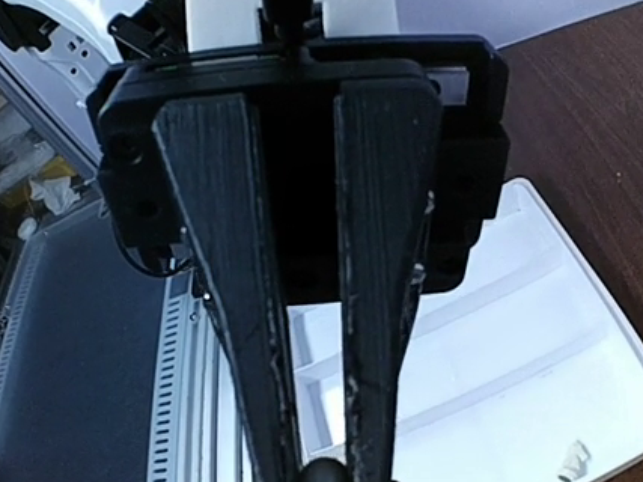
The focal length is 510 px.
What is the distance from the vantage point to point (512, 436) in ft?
1.173

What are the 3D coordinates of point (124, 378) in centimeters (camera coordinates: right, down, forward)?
(-23.7, 16.6, 56.9)

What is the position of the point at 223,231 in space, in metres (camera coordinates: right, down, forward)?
(-0.016, -0.002, 0.082)

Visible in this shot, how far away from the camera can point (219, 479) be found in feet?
1.450

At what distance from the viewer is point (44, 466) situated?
0.536m

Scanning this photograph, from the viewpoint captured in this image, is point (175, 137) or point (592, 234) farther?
point (592, 234)

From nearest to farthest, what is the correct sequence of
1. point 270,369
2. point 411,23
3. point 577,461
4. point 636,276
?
1. point 270,369
2. point 577,461
3. point 636,276
4. point 411,23

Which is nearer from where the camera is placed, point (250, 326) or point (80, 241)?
point (250, 326)

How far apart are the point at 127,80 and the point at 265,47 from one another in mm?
33

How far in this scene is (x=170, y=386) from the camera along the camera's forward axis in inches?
20.99

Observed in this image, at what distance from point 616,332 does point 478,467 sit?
14.7 cm

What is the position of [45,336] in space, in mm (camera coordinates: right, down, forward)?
(-416, 146, 689)

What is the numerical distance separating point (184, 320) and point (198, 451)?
0.550ft

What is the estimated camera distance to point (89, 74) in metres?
0.398

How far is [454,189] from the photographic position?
5.17 inches

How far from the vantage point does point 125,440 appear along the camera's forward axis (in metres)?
0.512

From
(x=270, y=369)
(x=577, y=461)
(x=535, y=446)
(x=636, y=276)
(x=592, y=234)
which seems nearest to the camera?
(x=270, y=369)

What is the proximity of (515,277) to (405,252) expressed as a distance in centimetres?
39.1

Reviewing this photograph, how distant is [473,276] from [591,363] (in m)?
0.138

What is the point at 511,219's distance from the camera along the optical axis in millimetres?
465

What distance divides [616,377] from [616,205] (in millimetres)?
173

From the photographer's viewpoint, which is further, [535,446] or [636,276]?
[636,276]

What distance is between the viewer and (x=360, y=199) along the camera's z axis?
0.274ft
